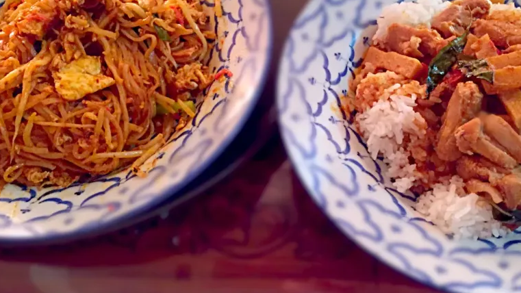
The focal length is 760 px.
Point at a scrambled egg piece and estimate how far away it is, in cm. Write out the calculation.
Pixel: (81, 78)
Edges: (55, 85), (113, 79)
Apparent span = √((113 − 55)² + (85 − 79)²) = 58 px
Actual span ≈ 3.6 cm
Distance from the camera = focal length × actual span / apparent span = 760 × 3.6 / 58 = 47.2 cm
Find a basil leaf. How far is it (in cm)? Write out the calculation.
Pixel: (443, 62)
Edges: (426, 96), (467, 32)
Apparent span = √((467 − 426)² + (96 − 32)²) = 76 px
Actual span ≈ 4.6 cm
Distance from the camera = focal length × actual span / apparent span = 760 × 4.6 / 76 = 46.0 cm
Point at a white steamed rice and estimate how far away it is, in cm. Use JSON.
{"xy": [452, 192], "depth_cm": 43.6}
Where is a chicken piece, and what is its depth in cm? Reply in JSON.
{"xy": [509, 33], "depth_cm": 46.9}
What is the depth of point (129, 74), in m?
0.484
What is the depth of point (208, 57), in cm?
49.9
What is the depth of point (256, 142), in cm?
48.3
